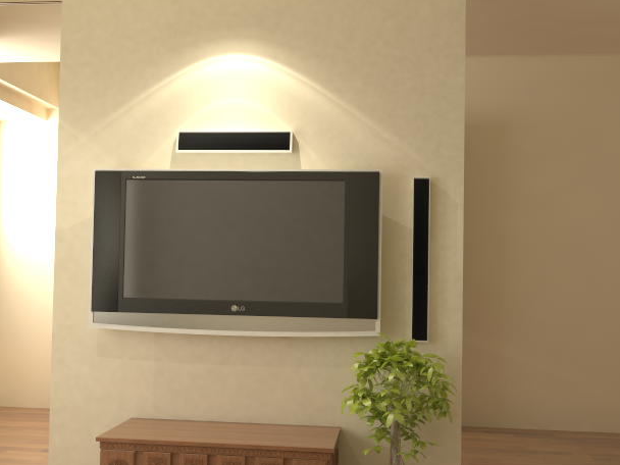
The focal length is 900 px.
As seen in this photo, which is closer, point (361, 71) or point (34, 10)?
point (361, 71)

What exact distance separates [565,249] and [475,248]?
27.6 inches

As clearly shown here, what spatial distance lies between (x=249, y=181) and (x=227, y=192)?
11cm

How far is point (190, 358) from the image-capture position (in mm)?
4311

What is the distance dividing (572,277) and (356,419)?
145 inches

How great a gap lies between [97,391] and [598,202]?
15.1ft

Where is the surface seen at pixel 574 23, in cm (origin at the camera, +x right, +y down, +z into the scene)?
(144, -114, 504)

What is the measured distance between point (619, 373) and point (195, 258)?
439 cm

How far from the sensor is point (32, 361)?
25.3 ft

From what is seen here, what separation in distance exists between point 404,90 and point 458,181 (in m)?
0.50

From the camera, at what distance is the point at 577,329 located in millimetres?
7327

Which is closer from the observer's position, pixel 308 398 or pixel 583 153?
pixel 308 398

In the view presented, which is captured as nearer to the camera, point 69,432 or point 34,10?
point 69,432

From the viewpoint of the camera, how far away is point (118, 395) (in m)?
4.33

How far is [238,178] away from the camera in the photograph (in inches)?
166

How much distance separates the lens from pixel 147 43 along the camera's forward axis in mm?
4403

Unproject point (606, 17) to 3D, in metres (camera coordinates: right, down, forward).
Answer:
(1.58, -1.14, 4.92)

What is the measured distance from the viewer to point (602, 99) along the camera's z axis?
24.3 feet

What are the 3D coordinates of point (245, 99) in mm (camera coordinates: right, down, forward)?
(-313, -641, 4348)

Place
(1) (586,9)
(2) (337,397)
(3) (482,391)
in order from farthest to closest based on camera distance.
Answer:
(3) (482,391)
(1) (586,9)
(2) (337,397)

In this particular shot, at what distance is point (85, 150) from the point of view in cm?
440

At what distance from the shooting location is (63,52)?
14.6 ft

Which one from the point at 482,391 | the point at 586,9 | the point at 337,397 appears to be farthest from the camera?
the point at 482,391
